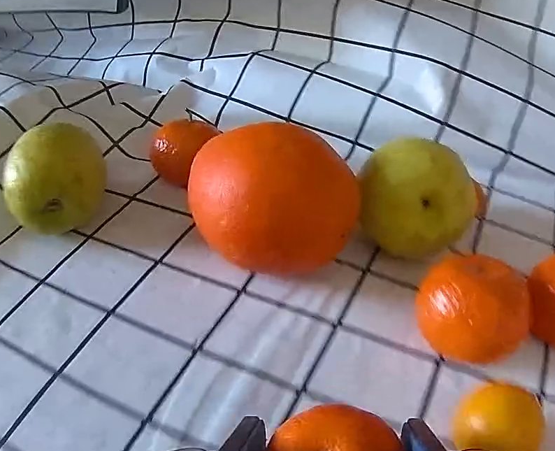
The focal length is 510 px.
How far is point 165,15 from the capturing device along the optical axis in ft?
1.366

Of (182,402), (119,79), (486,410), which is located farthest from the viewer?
(119,79)

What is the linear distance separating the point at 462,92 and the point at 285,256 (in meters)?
0.184

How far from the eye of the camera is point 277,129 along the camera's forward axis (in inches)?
8.62

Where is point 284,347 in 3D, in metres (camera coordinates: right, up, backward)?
(0.003, -0.049, -0.208)

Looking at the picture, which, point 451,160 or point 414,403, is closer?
point 414,403

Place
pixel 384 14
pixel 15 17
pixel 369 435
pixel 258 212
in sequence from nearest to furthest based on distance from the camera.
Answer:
pixel 369 435, pixel 258 212, pixel 384 14, pixel 15 17

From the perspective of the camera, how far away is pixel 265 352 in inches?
8.07

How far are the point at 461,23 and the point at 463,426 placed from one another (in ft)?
0.938

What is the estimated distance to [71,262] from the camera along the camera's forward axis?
0.246 meters

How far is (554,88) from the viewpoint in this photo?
32.0cm

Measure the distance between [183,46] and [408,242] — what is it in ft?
0.839

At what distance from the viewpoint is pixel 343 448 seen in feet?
0.353

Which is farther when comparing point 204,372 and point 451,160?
point 451,160

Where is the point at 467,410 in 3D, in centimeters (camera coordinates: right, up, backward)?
(6.3, -6.1, -15.8)

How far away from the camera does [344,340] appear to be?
0.695ft

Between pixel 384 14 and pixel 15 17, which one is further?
pixel 15 17

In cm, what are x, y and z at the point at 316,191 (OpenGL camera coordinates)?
(1.5, 1.4, -21.0)

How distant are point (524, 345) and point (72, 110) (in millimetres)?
307

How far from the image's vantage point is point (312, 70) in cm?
34.8

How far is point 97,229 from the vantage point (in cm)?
26.7

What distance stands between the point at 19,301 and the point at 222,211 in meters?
0.106

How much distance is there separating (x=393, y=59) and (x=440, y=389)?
227mm
